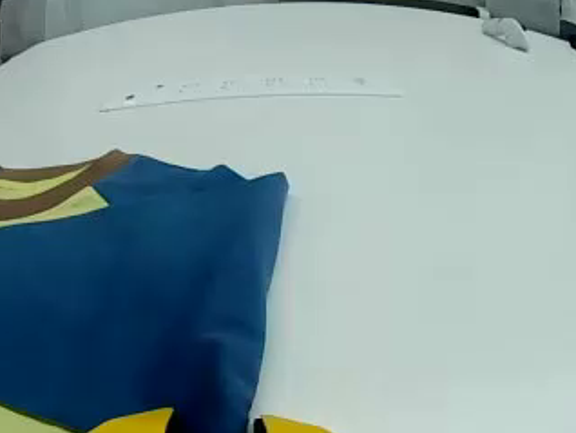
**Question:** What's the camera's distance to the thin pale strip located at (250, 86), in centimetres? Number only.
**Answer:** 35.6

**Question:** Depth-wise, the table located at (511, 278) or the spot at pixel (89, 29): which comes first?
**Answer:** table located at (511, 278)

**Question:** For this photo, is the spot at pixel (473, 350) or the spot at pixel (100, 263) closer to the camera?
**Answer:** spot at pixel (473, 350)

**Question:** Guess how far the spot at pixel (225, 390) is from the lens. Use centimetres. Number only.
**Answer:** 11.2

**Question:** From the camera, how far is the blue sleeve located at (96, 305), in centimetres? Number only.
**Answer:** 14.7

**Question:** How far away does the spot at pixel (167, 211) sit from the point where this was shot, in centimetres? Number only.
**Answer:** 19.1

